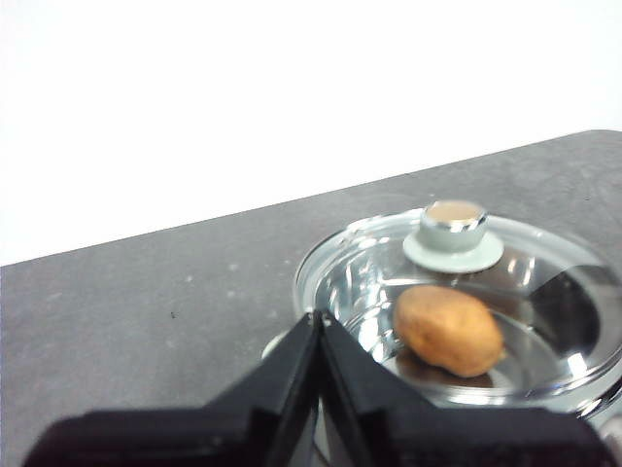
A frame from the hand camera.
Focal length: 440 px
Coming at the orange-brown oval potato from the same side as the lid: is that the left or right in the camera image? right
Which side of the lid, left or right in the camera view, faces away from the orange-brown oval potato? right
